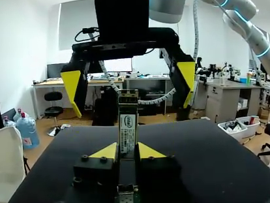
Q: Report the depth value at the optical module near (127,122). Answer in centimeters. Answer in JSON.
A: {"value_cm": 10.6}
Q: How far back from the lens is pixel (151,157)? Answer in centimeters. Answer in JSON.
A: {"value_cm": 8.9}
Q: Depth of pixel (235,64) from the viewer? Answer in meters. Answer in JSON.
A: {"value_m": 2.423}
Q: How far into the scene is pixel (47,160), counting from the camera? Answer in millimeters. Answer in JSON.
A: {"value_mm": 325}
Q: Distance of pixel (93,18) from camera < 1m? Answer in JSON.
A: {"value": false}
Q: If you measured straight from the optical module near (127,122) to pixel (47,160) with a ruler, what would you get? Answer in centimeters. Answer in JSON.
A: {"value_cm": 37.6}
